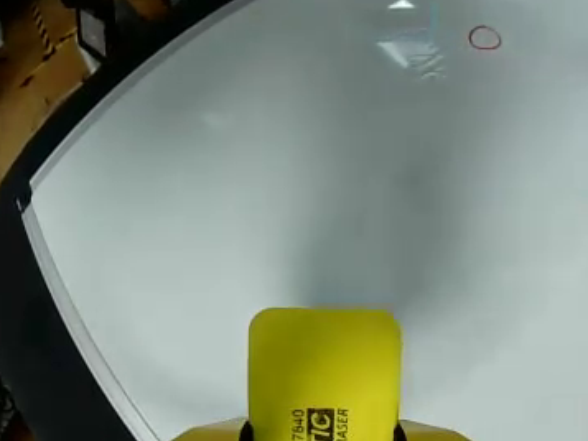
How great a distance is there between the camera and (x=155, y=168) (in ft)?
0.747

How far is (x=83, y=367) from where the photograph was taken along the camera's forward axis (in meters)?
0.209

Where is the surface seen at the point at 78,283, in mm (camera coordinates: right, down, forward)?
(-162, 40, 221)

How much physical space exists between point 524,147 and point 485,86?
0.051 meters

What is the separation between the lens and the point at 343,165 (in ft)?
0.682

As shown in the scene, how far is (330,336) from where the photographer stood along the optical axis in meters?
0.096

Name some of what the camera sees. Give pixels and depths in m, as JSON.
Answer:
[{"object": "eraser", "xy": [323, 399], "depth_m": 0.090}]

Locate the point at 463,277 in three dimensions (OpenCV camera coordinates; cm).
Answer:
(9.9, 3.1, 18.3)

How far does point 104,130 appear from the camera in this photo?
9.62 inches

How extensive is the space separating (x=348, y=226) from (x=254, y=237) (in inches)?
2.19

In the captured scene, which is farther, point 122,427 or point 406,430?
point 122,427

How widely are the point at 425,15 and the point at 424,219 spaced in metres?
0.169

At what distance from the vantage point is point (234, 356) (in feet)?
0.634

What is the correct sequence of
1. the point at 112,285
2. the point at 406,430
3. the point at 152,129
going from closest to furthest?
the point at 406,430 → the point at 112,285 → the point at 152,129

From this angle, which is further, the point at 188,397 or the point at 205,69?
the point at 205,69

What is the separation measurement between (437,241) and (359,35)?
0.520ft

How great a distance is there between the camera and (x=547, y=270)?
0.574ft

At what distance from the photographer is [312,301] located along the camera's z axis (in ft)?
0.634
